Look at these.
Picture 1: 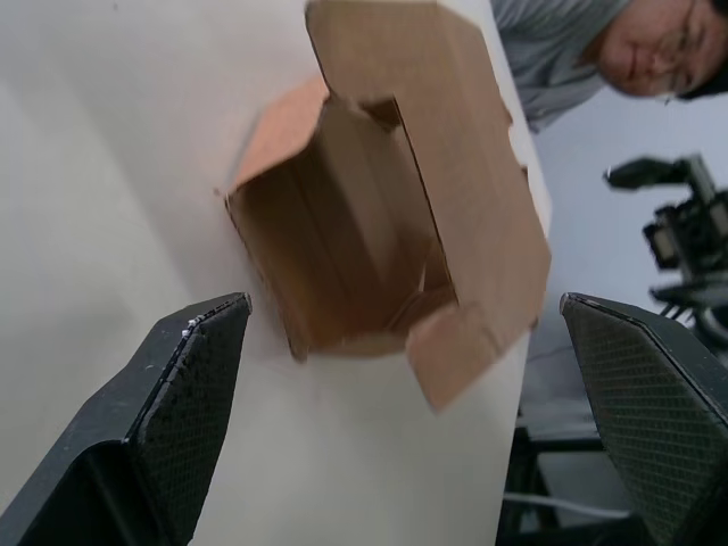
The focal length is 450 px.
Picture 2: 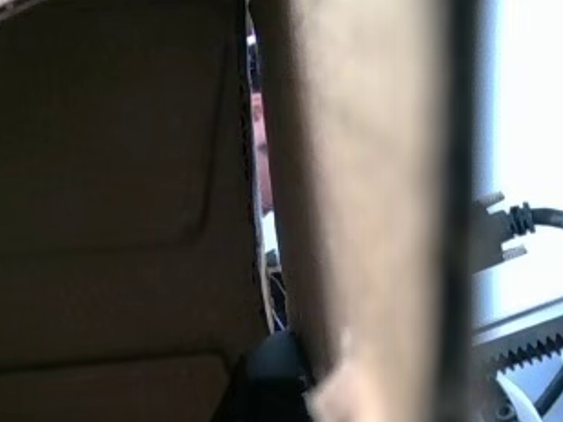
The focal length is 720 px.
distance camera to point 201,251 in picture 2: 131 mm.
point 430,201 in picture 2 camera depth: 58 mm.
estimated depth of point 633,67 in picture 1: 782 mm.
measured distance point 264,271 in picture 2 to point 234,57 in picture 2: 42 mm.
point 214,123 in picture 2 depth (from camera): 122 mm.
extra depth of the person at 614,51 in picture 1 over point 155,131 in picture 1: 668 mm.
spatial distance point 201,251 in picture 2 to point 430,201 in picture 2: 78 mm.
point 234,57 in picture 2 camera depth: 116 mm.
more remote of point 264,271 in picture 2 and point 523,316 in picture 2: Point 523,316 in picture 2.
